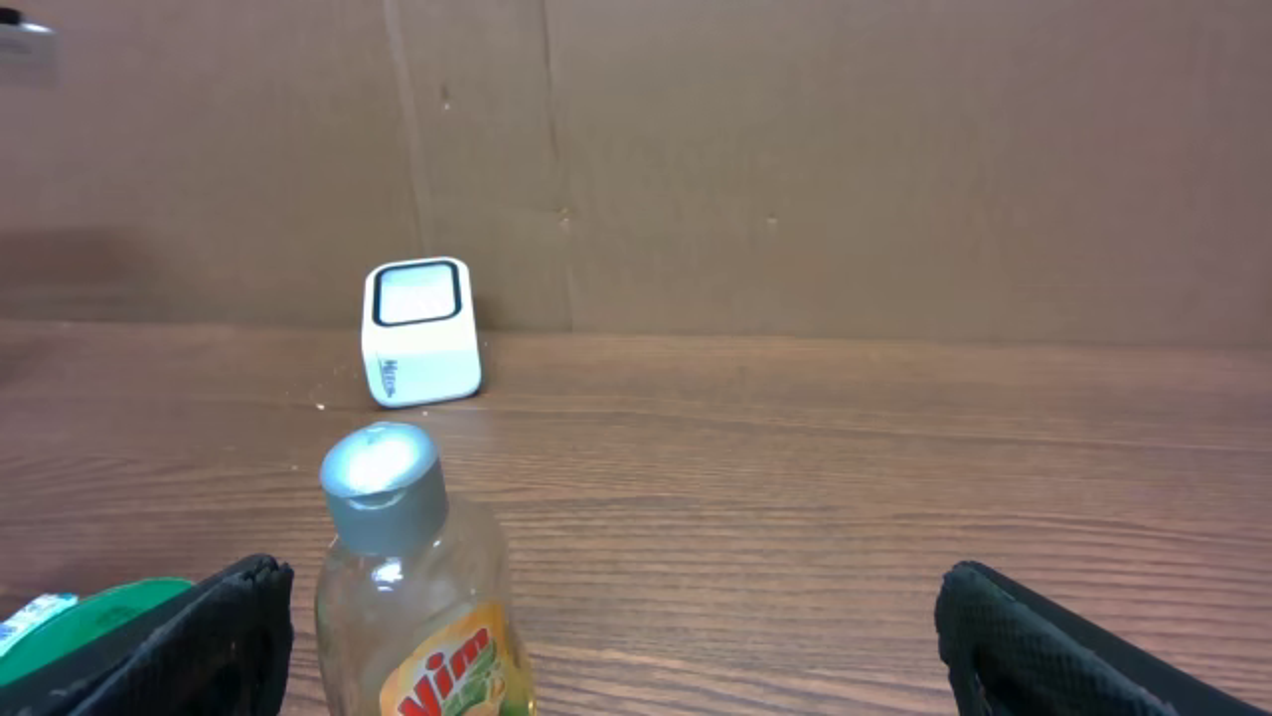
Question: If you ran np.flipud on the photo, which side would the white barcode scanner appear on, left or right?
Answer: left

Question: Is the claim 'the white barcode scanner is nearer the camera than the bottle at (422, 653)' true?
Answer: no

Question: Which side of the image, right or left, is farther from the white barcode scanner?
Answer: right

Question: If a flash went off at the camera, which object would its light reach last, the bottle at (422, 653) or the white barcode scanner?
Answer: the white barcode scanner

